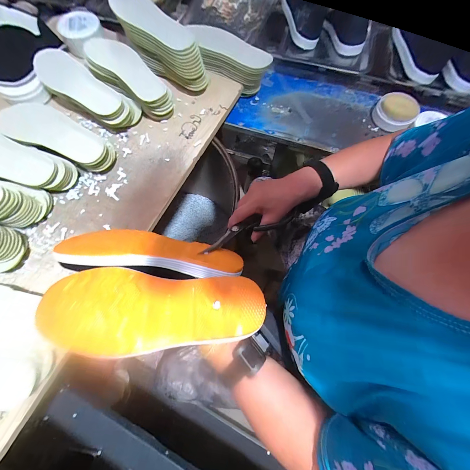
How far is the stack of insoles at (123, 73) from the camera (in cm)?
51.0
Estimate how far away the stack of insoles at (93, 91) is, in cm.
48.3
